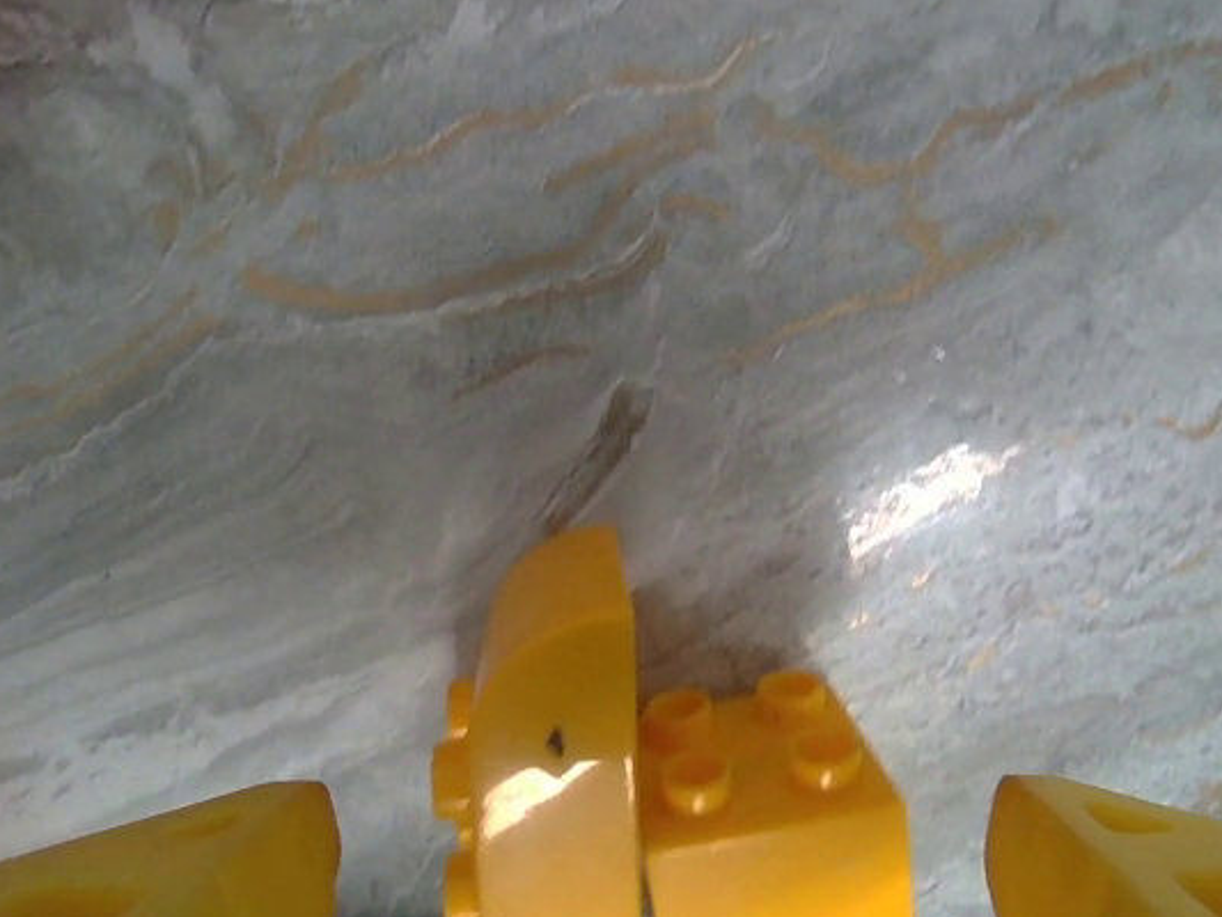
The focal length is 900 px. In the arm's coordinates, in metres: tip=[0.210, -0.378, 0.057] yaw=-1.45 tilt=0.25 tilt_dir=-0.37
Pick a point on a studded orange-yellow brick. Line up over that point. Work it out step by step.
Studded orange-yellow brick: at (785, 858)
Going straight down, the gripper lands at: (650, 791)
Error right in the image ≈ 0.016 m
Error up in the image ≈ -0.011 m
Image right, in the arm's axes = (cos(yaw), sin(yaw)) = (cos(-1.45), sin(-1.45)) = (0.121, -0.993)
Image up, in the arm's axes = (-sin(yaw), cos(yaw)) = (0.993, 0.121)
Move = error right × image right + error up × image up = 0.016 × (0.121, -0.993) + (-0.011) × (0.993, 0.121) = (-0.009, -0.017) m
Goal = tip + move = (0.210, -0.378) + (-0.009, -0.017) = (0.201, -0.395) m
Distance to move = √((-0.009)² + (-0.017)²) = 0.019 m
Lined up before moving (within 0.02 m)? 0.019 < 0.02, so yes
